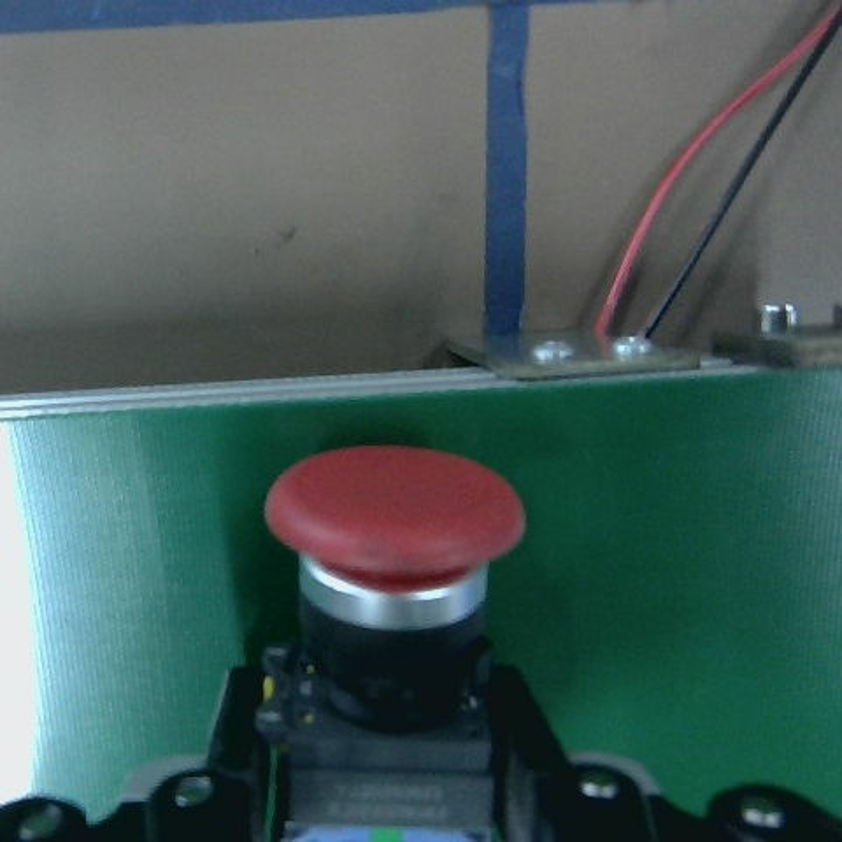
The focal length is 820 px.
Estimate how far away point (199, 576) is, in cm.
15.5
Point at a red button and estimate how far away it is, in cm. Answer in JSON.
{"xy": [397, 518], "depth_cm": 12.5}
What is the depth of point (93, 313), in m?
0.21
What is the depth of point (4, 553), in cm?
15.4
